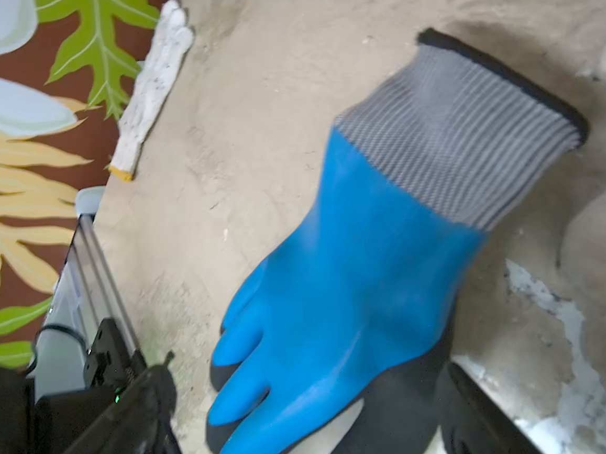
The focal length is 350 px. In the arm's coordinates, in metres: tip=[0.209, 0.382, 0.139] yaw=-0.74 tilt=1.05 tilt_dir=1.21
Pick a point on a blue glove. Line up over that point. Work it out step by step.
Blue glove: pixel (447, 146)
Going straight down, the gripper lands at: (375, 383)
Offset right in the picture ≈ 0.044 m
Offset up in the picture ≈ 0.074 m
Picture right, in the arm's axes = (cos(yaw), sin(yaw)) = (cos(-0.74), sin(-0.74)) = (0.738, -0.674)
Picture up, in the arm's axes = (-sin(yaw), cos(yaw)) = (0.674, 0.738)
Move = offset right × picture right + offset up × picture up = 0.044 × (0.738, -0.674) + 0.074 × (0.674, 0.738) = (0.082, 0.025) m
New position = tip + move = (0.209, 0.382) + (0.082, 0.025) = (0.291, 0.407) m
Distance to move = √(0.082² + 0.025²) = 0.086 m
Lined up already (within 0.02 m)? 0.086 ≥ 0.02, so no
